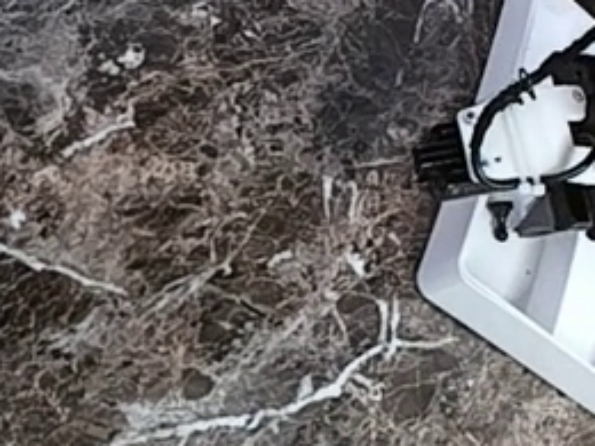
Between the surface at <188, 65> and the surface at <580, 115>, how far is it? 8.3 inches
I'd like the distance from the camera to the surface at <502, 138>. 15.0 inches
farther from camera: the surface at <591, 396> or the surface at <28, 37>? the surface at <591, 396>
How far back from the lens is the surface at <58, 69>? 15.0 inches
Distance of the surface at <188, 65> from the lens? 16.4 inches
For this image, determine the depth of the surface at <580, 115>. 15.5 inches
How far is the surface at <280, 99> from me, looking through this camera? 17.2 inches
